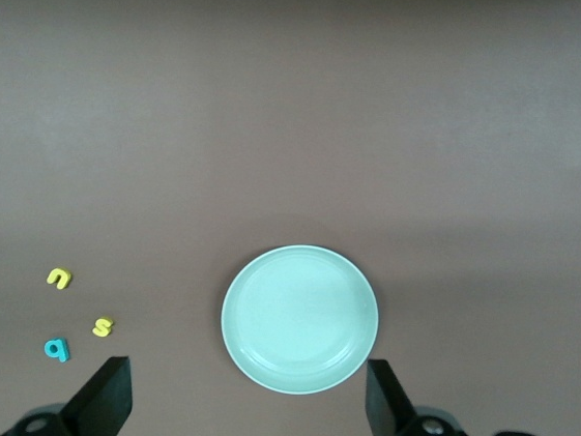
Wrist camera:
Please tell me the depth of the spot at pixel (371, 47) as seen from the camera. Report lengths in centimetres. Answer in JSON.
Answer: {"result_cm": 49.4}
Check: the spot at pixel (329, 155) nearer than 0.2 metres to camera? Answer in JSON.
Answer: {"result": false}
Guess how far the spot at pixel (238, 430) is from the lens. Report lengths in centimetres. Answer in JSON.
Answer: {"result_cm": 54.7}
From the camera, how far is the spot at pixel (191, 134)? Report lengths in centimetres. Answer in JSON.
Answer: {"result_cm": 49.5}
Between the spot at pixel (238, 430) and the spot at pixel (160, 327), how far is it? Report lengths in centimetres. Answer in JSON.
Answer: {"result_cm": 18.1}
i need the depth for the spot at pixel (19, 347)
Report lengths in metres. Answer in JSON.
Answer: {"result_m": 0.518}
